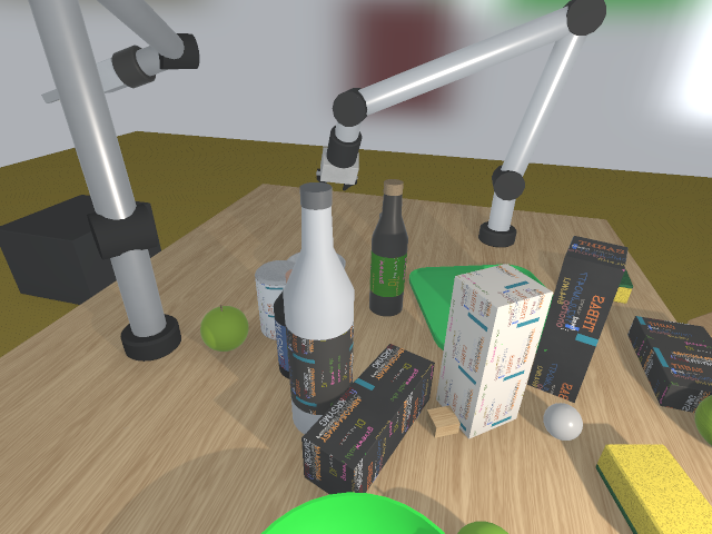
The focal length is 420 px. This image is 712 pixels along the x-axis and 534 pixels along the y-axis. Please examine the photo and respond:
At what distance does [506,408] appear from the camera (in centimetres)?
51.2

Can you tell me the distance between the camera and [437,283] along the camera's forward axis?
82.2 centimetres

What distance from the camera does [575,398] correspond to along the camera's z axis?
1.822ft

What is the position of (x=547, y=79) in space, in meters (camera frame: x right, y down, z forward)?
(0.373, -0.365, 0.811)

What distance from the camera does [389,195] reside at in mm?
636

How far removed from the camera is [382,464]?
464mm

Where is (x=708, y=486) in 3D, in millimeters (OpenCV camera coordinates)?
(387, 241, 458)

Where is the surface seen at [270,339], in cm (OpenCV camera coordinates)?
(-13.6, 11.6, 66.4)

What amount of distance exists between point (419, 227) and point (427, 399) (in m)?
0.590

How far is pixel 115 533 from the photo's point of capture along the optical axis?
404mm

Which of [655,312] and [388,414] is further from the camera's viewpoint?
[655,312]

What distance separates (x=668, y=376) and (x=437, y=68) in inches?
24.39

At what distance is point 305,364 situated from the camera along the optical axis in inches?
17.71

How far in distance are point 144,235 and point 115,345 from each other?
8.49 inches

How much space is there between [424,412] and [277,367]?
0.218 m

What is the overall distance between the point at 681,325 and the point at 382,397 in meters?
0.514

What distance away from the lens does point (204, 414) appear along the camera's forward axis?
0.532 meters

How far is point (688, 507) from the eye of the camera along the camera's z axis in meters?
0.396

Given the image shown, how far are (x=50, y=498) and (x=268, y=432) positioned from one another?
227 millimetres

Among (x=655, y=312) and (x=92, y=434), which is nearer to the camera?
(x=92, y=434)

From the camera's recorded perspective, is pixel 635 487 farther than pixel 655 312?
No

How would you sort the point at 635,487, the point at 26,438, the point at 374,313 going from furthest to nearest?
the point at 374,313 → the point at 26,438 → the point at 635,487

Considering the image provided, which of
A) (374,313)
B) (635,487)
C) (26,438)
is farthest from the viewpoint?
(374,313)
